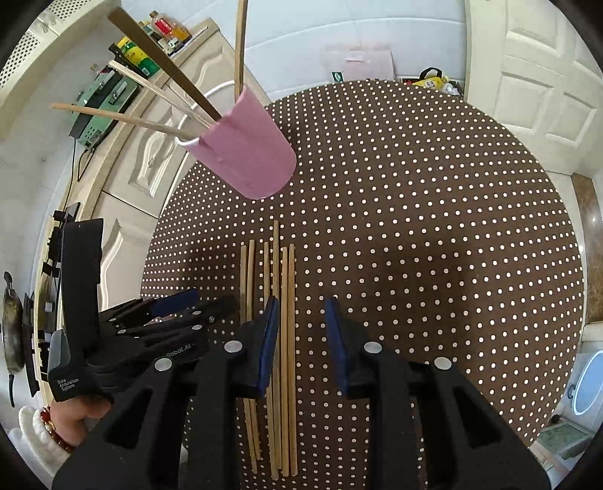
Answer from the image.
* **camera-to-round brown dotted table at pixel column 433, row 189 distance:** 174 millimetres.
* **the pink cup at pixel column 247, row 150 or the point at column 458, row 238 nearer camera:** The point at column 458, row 238.
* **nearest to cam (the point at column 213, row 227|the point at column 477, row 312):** The point at column 477, row 312.
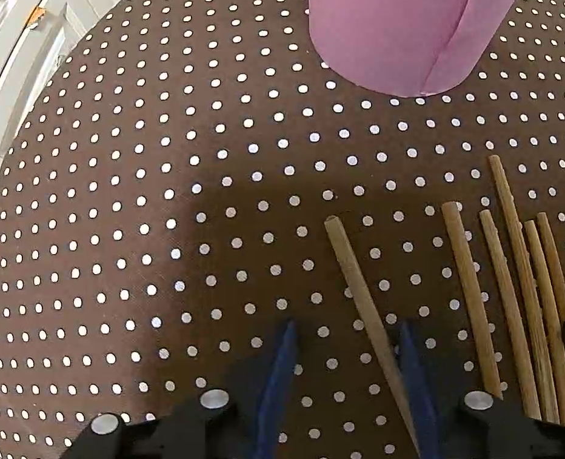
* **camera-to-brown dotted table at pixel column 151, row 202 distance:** 136 millimetres.
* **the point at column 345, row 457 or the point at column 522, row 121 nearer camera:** The point at column 345, row 457.
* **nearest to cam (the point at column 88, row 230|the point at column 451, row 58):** The point at column 451, row 58.
